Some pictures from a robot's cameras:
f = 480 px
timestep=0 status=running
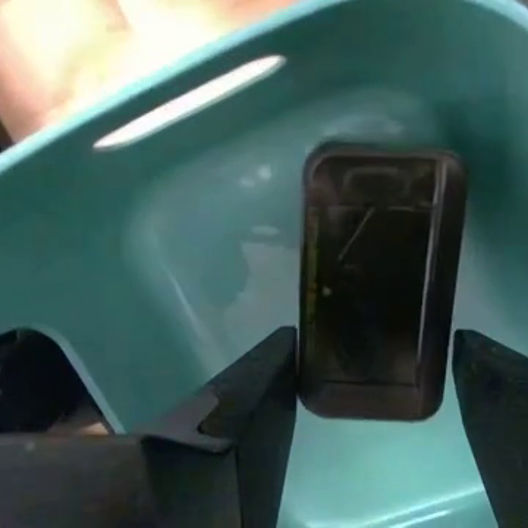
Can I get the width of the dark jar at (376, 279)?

1.3 inches

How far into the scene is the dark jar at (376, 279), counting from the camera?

3.8 inches

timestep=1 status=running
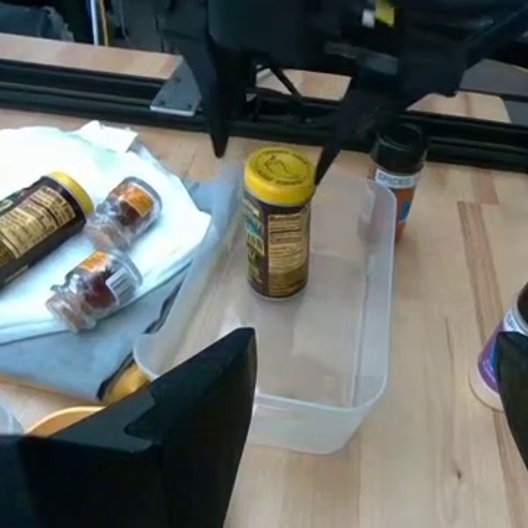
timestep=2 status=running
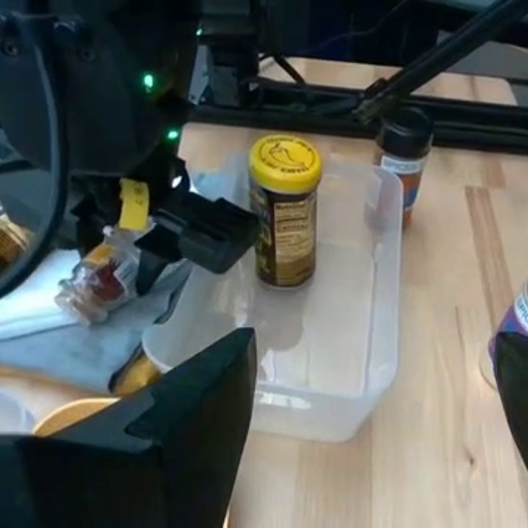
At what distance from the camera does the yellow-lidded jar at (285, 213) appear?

12.7 inches

